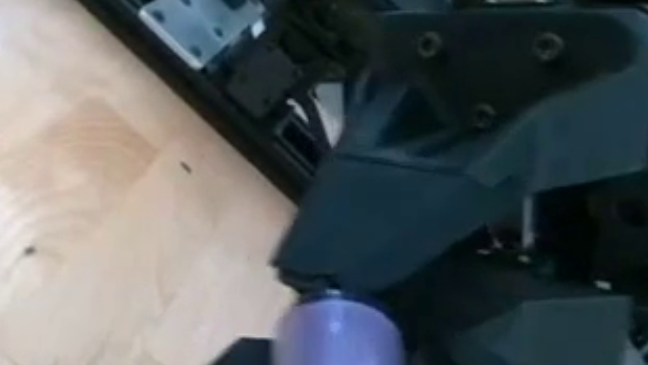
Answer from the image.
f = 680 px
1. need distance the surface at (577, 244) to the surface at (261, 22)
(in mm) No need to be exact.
315 millimetres.
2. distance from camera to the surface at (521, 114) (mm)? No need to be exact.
122 millimetres.
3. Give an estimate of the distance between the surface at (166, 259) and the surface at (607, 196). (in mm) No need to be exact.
217 millimetres.
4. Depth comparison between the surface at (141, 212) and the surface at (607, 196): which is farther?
The surface at (141, 212).
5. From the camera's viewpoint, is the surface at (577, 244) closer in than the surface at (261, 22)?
Yep.
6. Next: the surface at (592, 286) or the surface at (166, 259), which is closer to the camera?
The surface at (592, 286).
